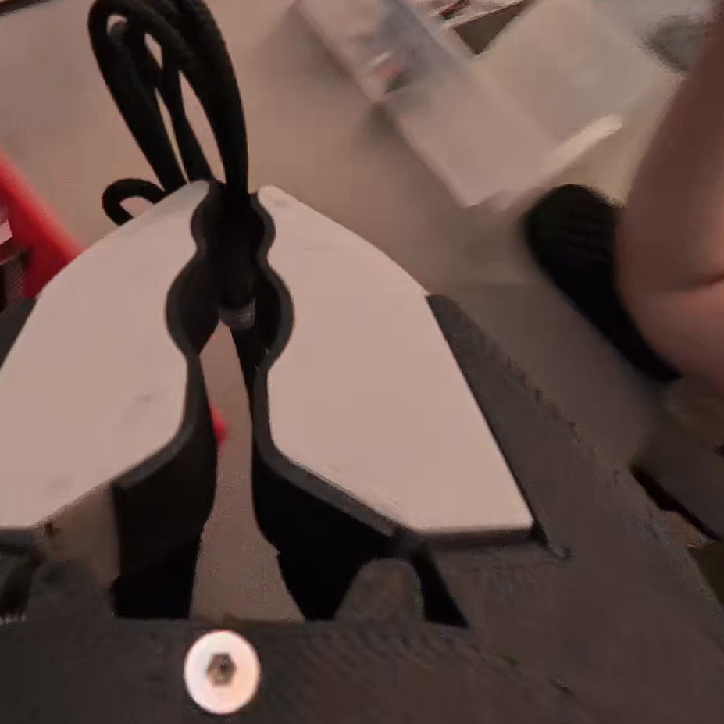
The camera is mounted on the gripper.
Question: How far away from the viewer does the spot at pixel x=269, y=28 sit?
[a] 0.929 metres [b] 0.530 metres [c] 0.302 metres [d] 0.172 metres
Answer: b

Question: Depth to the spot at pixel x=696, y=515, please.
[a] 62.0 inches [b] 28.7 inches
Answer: b

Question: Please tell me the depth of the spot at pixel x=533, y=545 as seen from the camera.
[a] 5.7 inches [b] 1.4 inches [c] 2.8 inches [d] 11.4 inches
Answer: c

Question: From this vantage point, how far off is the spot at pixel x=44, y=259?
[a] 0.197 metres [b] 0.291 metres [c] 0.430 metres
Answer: b

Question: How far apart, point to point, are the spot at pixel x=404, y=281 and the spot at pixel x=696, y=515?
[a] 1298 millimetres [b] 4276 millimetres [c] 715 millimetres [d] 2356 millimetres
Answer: c

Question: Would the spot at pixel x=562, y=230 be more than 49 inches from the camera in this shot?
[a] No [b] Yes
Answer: a

